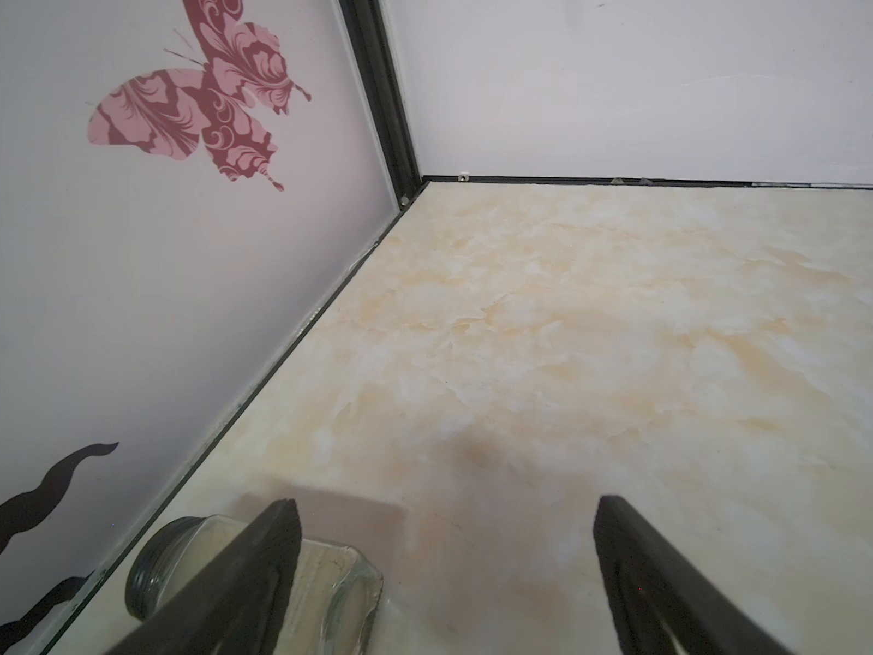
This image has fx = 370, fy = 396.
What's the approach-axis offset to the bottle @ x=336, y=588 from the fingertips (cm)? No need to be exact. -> roughly 2cm
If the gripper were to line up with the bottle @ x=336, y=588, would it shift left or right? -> left
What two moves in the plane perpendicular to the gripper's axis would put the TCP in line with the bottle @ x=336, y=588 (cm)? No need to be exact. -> 4cm left and 7cm down
